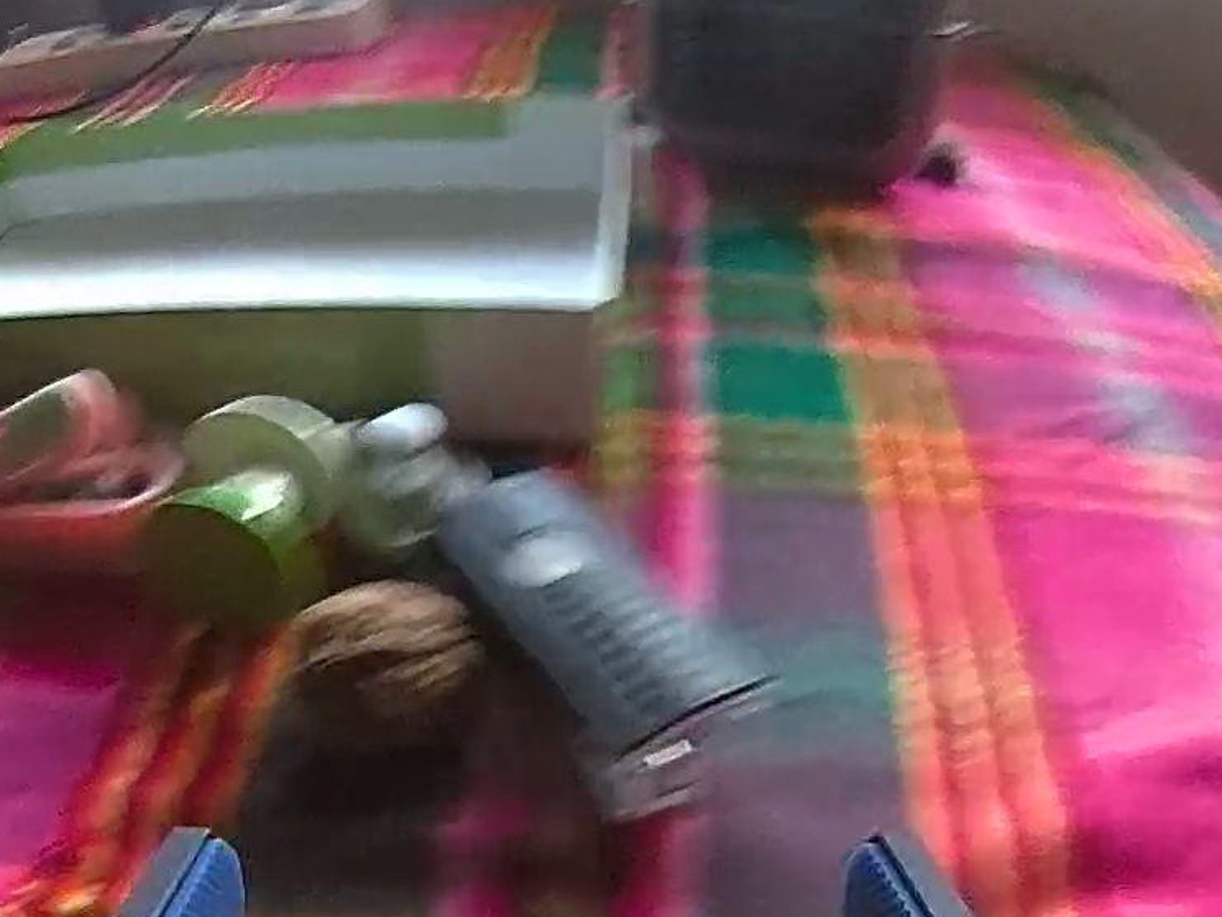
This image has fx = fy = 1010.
Rotating the image by a full turn, which half holds the walnut at (x=390, y=658), left or right? Return JSON.
Answer: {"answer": "left"}
Which side of centre would the walnut at (x=390, y=658) appear on in a copy of this photo wrongly mirrored left-to-right once, right or left? Return JSON.
Answer: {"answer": "right"}
